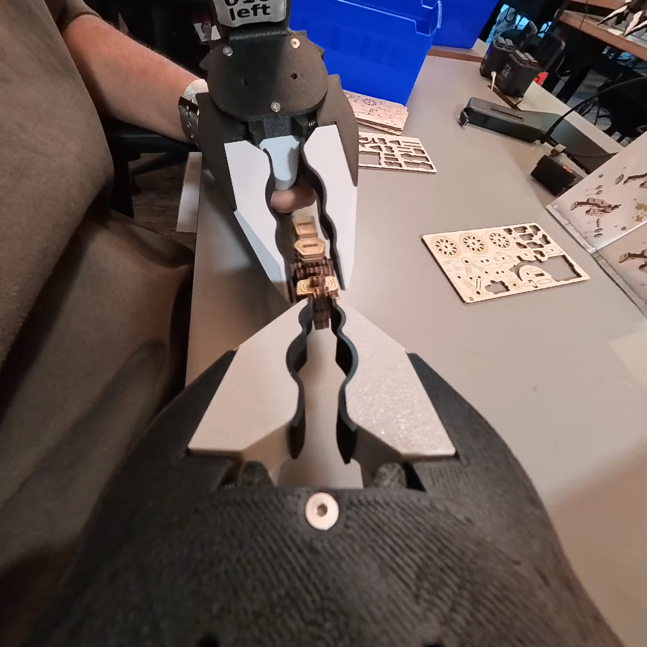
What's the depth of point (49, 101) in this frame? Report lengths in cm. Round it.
14

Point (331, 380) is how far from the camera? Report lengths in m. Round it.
0.19

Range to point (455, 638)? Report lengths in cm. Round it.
4

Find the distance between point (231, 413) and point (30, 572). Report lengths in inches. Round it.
6

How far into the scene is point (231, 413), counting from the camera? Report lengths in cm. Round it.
7

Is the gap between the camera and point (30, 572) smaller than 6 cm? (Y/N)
N

